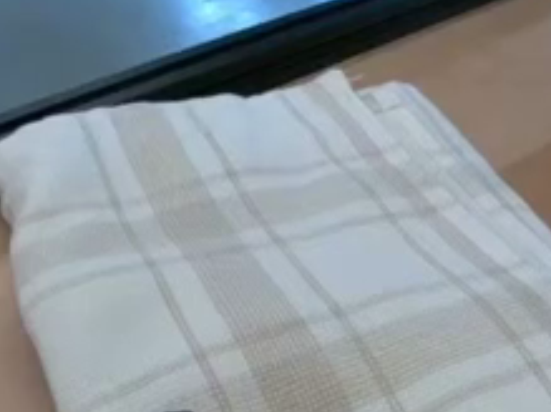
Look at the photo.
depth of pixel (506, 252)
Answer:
approximately 25.4 cm
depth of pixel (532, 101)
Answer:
approximately 37.2 cm
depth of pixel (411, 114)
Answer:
approximately 31.9 cm
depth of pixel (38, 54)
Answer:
approximately 209.8 cm
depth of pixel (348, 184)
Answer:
approximately 28.3 cm
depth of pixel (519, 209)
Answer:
approximately 27.6 cm
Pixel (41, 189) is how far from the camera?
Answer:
approximately 27.6 cm
